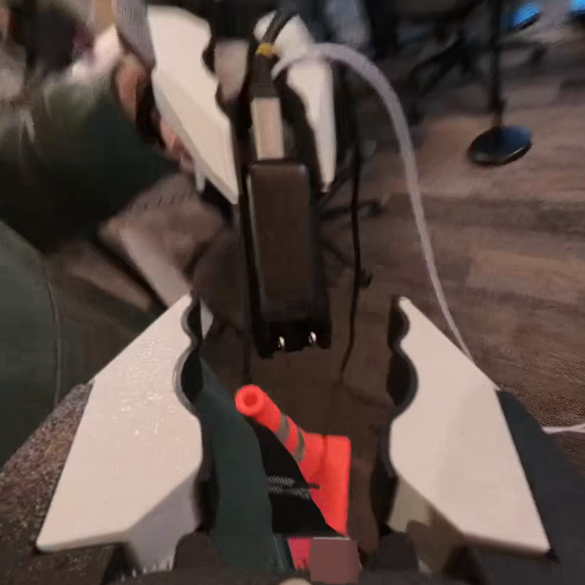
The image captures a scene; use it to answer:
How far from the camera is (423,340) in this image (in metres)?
0.105

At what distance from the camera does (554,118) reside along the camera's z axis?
1.722 m

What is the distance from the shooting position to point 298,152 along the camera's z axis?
0.567ft

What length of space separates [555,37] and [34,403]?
272.9 centimetres

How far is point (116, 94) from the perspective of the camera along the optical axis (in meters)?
0.269

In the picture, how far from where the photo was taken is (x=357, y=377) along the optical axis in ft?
4.371

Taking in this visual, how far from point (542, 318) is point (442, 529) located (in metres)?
1.364

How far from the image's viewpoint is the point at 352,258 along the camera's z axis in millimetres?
1690

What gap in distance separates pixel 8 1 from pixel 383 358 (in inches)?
176.92

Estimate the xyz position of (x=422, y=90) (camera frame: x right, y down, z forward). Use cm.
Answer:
(67.8, -102.8, 212.8)

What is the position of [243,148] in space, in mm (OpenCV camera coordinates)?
(-19, -56, 164)

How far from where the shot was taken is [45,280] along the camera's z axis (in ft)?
0.828

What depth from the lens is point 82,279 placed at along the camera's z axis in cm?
29.4

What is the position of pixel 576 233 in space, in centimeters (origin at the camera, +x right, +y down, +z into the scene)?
(96.8, -19.0, 133.1)

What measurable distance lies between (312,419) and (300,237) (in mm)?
1246

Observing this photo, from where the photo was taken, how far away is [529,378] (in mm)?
1097
